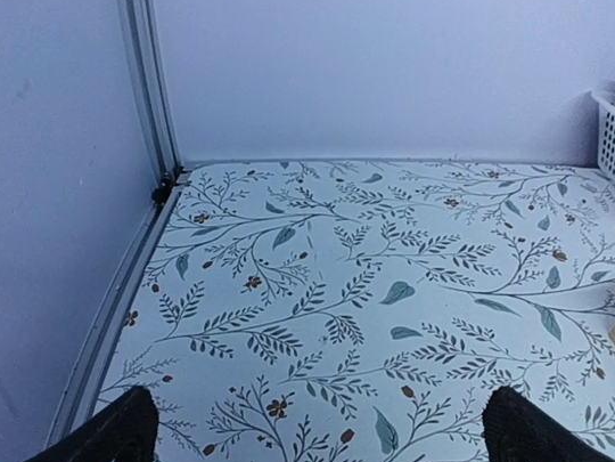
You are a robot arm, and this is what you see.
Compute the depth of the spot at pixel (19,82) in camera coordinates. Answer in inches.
8.8 inches
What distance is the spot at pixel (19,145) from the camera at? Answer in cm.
23.3 centimetres
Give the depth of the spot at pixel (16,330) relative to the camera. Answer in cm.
22.6 centimetres
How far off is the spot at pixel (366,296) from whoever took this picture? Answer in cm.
30.2 centimetres
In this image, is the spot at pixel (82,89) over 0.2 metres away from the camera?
Yes
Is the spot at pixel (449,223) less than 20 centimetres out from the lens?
No
